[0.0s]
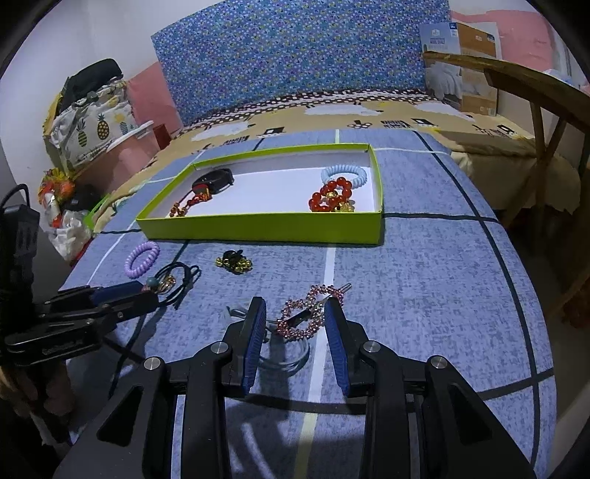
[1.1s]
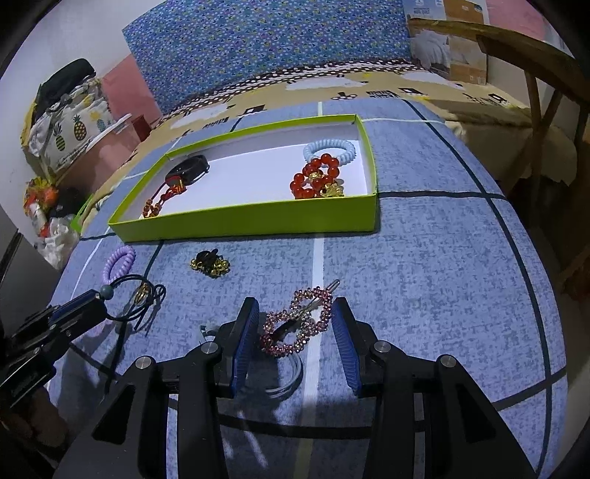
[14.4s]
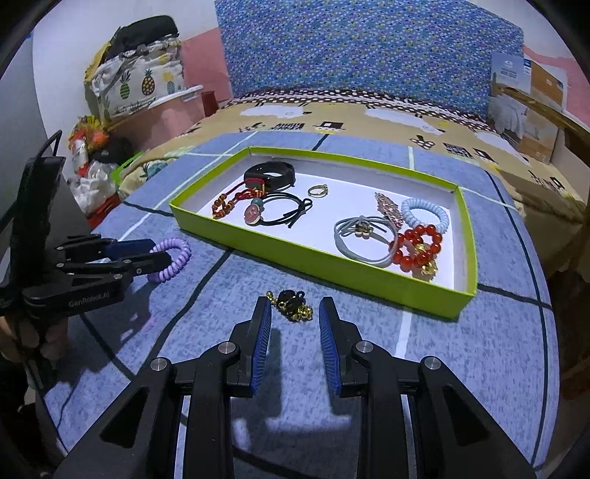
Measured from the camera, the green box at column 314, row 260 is 154 mm away.
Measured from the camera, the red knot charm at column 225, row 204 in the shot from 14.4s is 237 mm away.
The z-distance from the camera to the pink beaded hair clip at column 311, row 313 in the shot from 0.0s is 145 mm.
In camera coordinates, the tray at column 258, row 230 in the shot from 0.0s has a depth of 198 mm.
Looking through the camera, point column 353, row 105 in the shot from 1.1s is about 318 mm away.
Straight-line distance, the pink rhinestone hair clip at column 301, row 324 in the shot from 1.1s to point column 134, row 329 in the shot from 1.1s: 137 mm.
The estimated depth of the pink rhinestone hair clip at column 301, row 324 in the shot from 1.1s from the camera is 123 mm.
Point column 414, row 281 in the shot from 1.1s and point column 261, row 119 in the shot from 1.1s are 365 mm apart.
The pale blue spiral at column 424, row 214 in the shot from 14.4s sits 213 mm from the camera.
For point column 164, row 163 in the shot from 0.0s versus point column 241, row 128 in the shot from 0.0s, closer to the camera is point column 164, row 163 in the shot from 0.0s.
